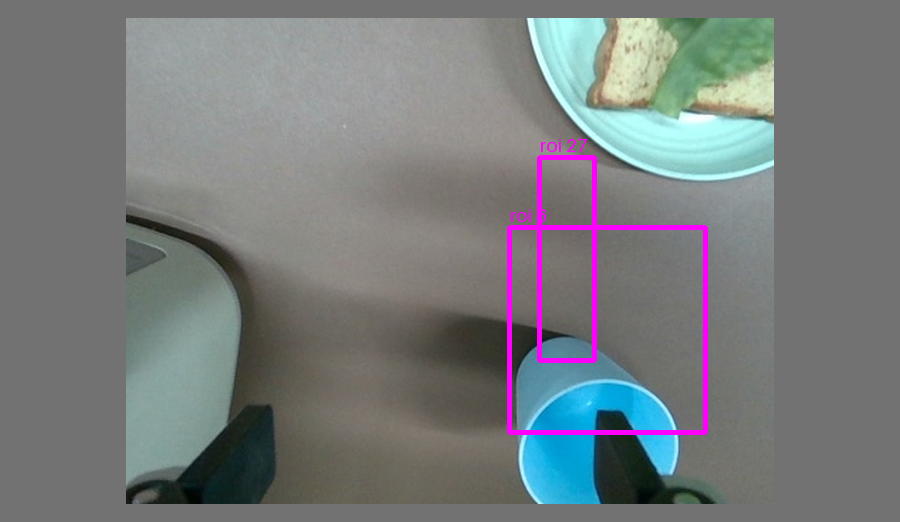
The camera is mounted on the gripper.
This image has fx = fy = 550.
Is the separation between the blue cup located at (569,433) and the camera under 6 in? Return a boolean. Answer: false
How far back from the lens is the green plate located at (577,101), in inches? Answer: 11.3 in
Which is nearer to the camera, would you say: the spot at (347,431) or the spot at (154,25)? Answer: the spot at (154,25)
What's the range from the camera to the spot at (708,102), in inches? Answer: 11.1 in
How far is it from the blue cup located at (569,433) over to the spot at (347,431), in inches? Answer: 5.4 in
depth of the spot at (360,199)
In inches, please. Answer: 12.3 in
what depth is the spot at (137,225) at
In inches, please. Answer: 11.7 in
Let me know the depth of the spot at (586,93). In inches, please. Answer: 11.4 in
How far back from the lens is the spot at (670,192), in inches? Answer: 12.4 in
